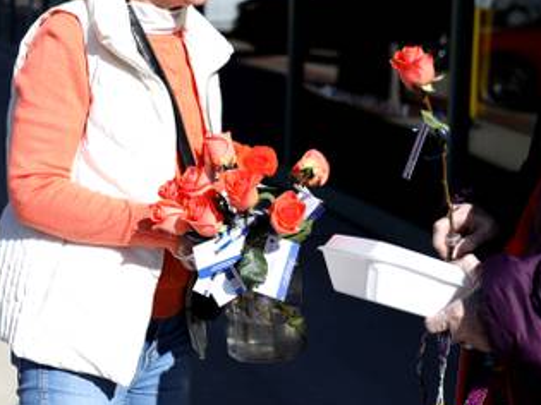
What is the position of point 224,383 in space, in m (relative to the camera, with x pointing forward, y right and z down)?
(4.71, -0.18, 0.71)

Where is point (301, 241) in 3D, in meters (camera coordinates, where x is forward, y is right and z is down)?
(2.12, 0.05, 0.07)

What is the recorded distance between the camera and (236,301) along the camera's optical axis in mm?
2223

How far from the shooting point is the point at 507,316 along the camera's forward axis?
1705 mm

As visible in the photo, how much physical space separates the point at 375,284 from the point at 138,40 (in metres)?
0.75

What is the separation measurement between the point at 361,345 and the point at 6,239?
3.10 m

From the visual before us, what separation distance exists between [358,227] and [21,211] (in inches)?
202

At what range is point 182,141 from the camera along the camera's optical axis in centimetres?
234

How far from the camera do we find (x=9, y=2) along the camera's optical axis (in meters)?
18.5

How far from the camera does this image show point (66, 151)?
2.17 metres

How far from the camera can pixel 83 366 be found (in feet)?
7.31

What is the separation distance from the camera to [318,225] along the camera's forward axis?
24.1 ft

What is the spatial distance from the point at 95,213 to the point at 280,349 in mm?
451

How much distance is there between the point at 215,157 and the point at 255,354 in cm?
44

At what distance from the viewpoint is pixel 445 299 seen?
1.83 meters

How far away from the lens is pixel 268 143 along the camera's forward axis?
28.5ft

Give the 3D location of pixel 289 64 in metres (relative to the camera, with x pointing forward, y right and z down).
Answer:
(8.37, 0.13, -0.98)
